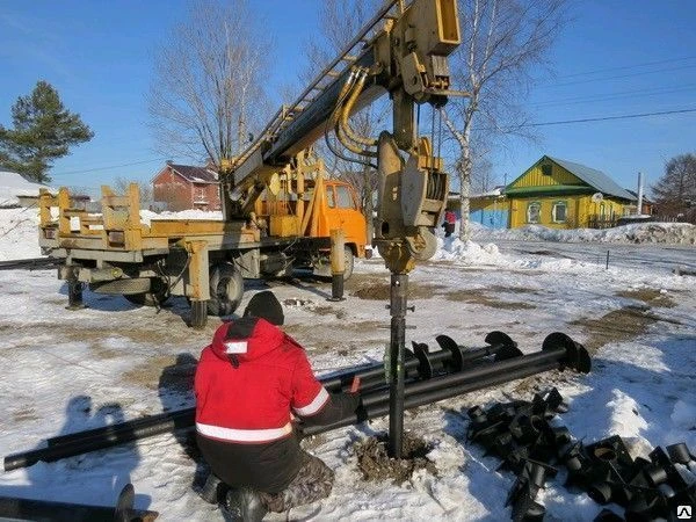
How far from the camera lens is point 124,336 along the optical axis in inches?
285

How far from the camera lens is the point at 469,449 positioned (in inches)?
149

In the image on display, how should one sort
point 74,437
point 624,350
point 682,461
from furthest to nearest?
point 624,350 > point 74,437 > point 682,461

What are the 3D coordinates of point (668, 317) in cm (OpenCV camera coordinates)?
(549, 96, 862)

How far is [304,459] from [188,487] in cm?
84

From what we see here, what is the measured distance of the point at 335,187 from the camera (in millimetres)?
11312

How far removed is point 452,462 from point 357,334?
3861 mm

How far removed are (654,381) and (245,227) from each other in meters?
6.69

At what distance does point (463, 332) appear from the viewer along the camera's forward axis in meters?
7.46

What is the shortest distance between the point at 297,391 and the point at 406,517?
1.02 meters

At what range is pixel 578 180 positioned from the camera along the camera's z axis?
128ft

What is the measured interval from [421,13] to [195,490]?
345 centimetres

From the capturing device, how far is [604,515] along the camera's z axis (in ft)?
9.13

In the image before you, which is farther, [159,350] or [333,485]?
[159,350]

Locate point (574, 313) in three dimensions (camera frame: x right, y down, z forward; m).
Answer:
(3.98, 0.93, 8.83)

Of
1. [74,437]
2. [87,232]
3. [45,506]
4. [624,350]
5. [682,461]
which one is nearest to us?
[45,506]

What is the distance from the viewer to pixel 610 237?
99.1 feet

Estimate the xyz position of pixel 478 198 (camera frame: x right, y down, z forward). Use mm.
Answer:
(11863, -5642, 45781)

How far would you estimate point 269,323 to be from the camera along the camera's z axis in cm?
301

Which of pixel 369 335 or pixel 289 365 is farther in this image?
pixel 369 335

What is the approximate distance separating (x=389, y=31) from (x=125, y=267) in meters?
5.68

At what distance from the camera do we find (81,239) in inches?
302

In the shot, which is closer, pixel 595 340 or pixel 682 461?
pixel 682 461
